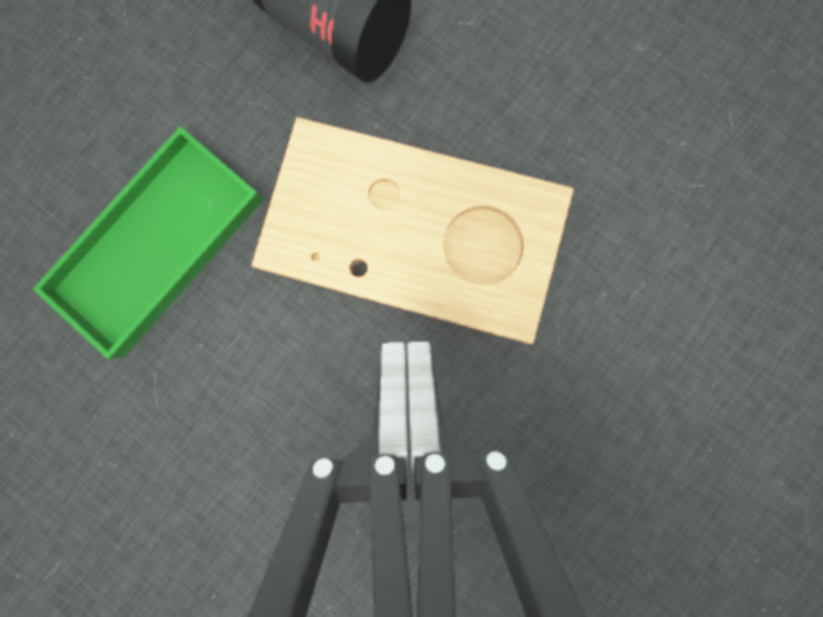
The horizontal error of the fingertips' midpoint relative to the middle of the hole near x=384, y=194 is 81 mm.
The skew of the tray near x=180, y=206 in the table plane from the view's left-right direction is 49°.
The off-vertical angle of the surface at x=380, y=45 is 0°.
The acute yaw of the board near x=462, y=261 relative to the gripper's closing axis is 18°.
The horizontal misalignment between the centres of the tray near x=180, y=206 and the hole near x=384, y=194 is 128 mm.
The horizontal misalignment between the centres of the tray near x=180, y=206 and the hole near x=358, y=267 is 114 mm.
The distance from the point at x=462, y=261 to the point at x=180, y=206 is 157 mm.
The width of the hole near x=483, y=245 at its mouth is 41 mm.
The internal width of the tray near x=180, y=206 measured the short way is 51 mm.
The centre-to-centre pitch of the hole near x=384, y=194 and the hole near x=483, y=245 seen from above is 58 mm.
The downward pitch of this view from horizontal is 86°.
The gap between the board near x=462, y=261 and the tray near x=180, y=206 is 9 mm.
